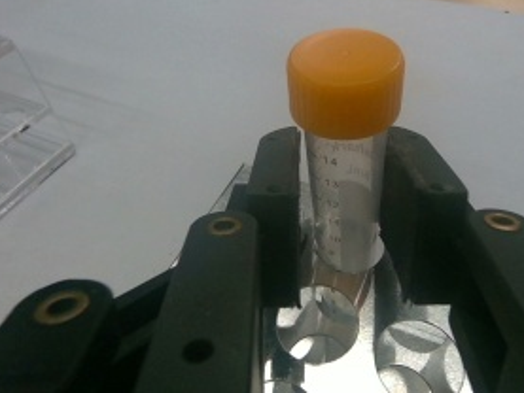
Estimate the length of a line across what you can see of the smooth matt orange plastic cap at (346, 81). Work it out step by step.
Actual size: about 1.8 cm
Endpoints: (346, 29), (346, 138)
Size in pixels = 138 - 29 = 109 px
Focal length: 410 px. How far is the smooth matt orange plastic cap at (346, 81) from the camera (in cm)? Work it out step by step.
Distance = focal length * actual size / size in pixels = 410 * 1.8 / 109 = 6.8 cm
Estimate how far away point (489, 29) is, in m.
0.337
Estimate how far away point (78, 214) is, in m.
0.207
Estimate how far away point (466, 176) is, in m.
0.224
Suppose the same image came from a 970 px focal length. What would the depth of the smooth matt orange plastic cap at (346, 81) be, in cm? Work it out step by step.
Distance = focal length * actual size / size in pixels = 970 * 1.8 / 109 = 16.0 cm
